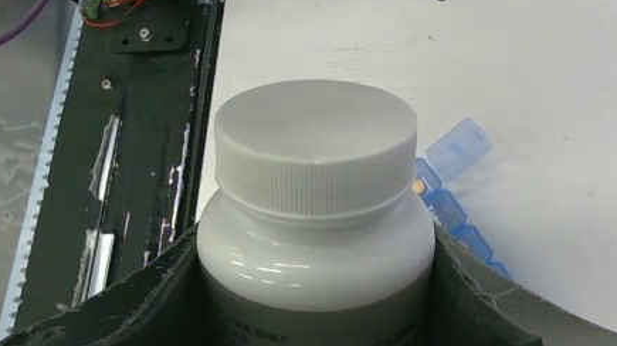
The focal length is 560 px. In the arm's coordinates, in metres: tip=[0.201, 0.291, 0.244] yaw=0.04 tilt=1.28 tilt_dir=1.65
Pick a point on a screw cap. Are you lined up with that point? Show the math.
Screw cap: at (315, 149)
Where the gripper would land if it went straight down: (319, 230)
Offset right in the image: about 0.008 m
Offset up in the image: about -0.003 m
Image right, in the arm's axes = (cos(yaw), sin(yaw)) = (cos(0.04), sin(0.04)) = (0.999, 0.040)
Image up, in the arm's axes = (-sin(yaw), cos(yaw)) = (-0.040, 0.999)
Move = offset right * image right + offset up * image up = 0.008 * (0.999, 0.040) + (-0.003) * (-0.040, 0.999) = (0.008, -0.003) m
New position = tip + move = (0.201, 0.291) + (0.008, -0.003) = (0.209, 0.288) m
Distance to move = sqrt(0.008^2 + (-0.003)^2) = 0.009 m
Lined up (within 0.02 m)? 0.009 < 0.02, so yes
